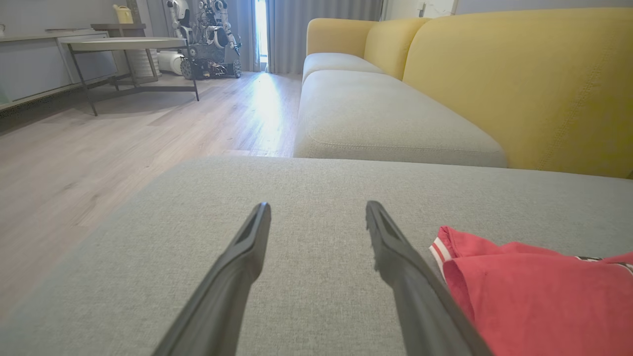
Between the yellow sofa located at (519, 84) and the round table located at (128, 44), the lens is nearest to the yellow sofa.
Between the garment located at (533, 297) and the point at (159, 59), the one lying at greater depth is the point at (159, 59).
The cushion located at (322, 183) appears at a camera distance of 0.36 meters.
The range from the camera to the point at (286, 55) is 3.37 meters.
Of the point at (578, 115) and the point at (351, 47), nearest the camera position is the point at (578, 115).
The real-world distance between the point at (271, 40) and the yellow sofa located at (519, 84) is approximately 3.36 meters.
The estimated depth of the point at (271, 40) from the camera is 3.26 meters.
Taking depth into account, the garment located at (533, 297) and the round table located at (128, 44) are 2.22 meters apart.
